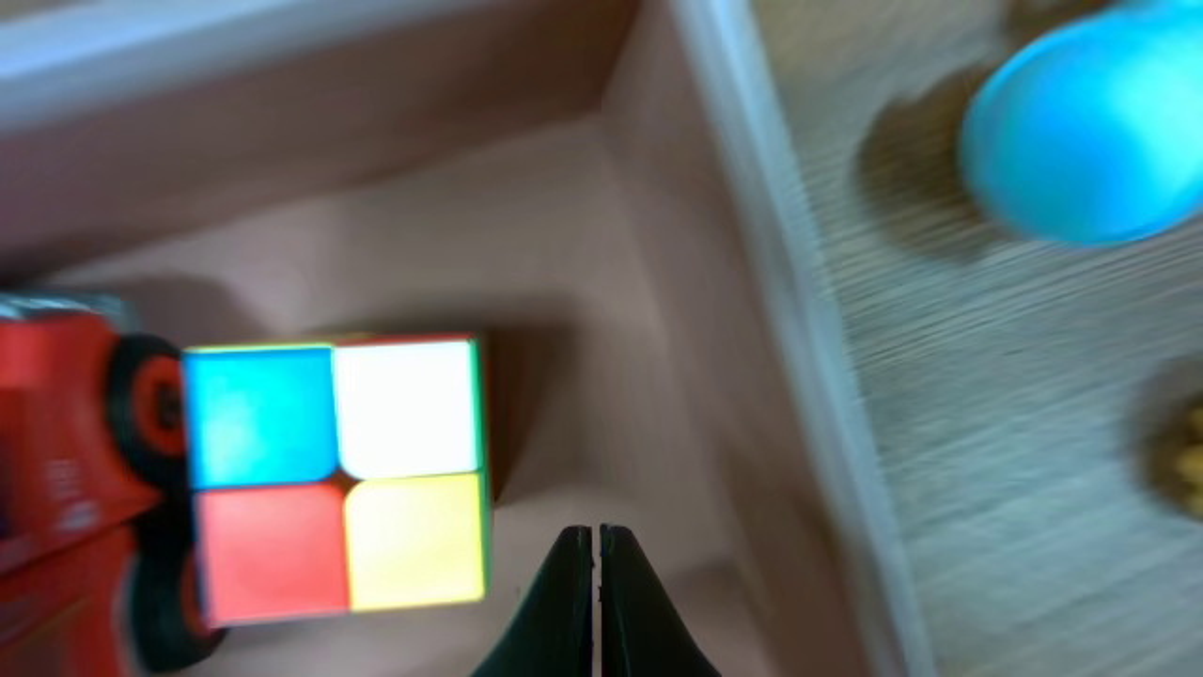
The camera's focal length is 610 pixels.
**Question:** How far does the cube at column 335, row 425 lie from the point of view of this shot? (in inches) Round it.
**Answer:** 4 inches

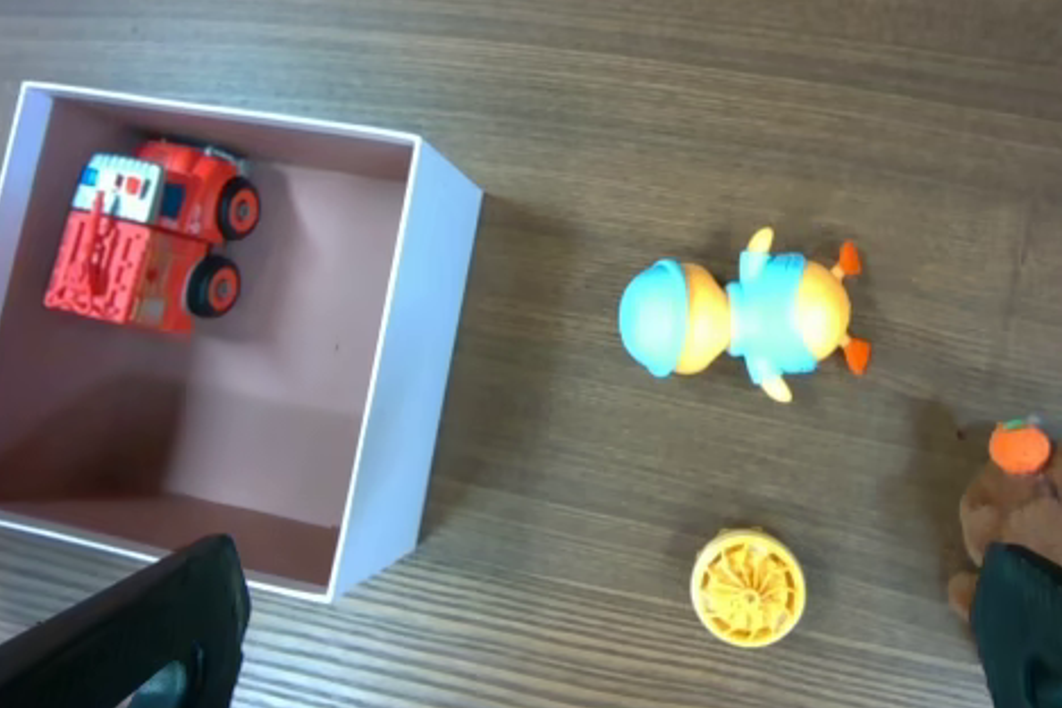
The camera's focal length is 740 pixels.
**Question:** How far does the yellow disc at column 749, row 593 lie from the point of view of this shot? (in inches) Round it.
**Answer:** 13 inches

